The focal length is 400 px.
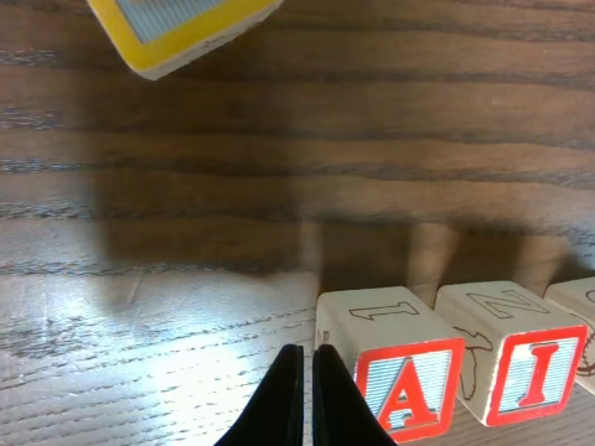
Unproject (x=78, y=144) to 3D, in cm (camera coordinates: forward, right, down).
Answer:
(9.1, -4.9, -1.8)

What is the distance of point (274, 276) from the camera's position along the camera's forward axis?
0.113 metres

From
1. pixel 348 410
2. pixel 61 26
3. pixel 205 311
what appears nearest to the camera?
pixel 348 410

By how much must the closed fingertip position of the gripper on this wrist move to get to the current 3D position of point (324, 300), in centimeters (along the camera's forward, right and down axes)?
(2.0, 0.7, -1.2)

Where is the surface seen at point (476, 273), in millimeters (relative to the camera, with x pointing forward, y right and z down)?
(132, 59, 17)

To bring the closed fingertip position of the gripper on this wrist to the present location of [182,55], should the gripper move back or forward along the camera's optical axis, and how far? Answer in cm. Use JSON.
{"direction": "back", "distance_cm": 2.6}

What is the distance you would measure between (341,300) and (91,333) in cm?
6.7

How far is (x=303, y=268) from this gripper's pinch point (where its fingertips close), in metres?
0.029

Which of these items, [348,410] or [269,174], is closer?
[348,410]

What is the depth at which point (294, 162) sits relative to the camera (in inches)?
4.15

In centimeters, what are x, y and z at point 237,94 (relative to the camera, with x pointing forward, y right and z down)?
(9.7, -1.4, -3.1)

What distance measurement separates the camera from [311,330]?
121 mm

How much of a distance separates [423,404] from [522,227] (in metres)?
0.069

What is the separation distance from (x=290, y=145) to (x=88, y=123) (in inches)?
1.85

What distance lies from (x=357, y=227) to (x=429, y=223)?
0.024 meters

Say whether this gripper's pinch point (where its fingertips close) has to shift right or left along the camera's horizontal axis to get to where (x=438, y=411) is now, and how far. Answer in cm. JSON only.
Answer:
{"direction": "right", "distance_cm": 3.5}

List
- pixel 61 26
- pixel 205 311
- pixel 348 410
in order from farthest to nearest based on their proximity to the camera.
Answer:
pixel 205 311
pixel 61 26
pixel 348 410

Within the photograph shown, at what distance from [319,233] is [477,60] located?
2.58 inches

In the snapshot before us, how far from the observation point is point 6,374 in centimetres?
10.2

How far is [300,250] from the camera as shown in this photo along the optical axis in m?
0.113

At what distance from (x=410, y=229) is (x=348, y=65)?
5.1cm

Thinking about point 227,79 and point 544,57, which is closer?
point 227,79

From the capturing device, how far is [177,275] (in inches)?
4.16

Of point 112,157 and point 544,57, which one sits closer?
point 112,157

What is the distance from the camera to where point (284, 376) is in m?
0.075

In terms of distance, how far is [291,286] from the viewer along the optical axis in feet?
0.378

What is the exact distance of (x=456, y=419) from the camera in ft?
0.491
